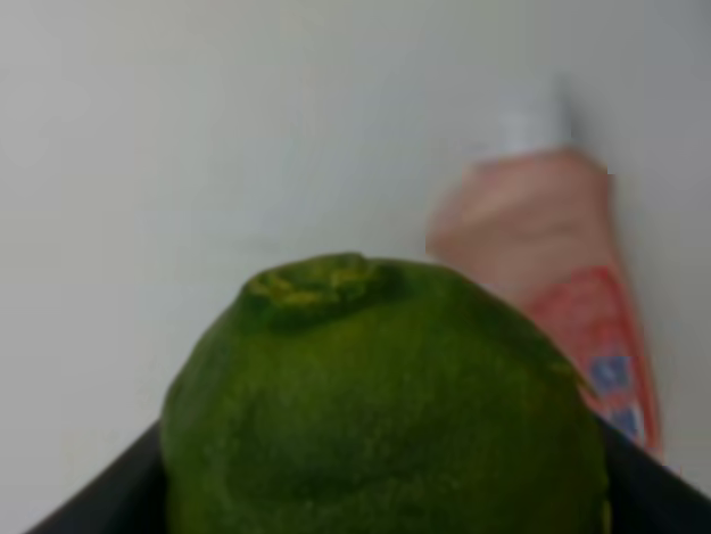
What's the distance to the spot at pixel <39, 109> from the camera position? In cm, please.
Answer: 20.4 cm
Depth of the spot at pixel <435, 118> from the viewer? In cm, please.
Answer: 20.6 cm
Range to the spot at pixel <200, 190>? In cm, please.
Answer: 20.7 cm
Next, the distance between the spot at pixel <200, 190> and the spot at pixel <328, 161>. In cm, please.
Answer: 3.9 cm
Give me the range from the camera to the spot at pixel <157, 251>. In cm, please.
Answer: 20.8 cm
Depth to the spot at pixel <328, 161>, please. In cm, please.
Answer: 20.7 cm
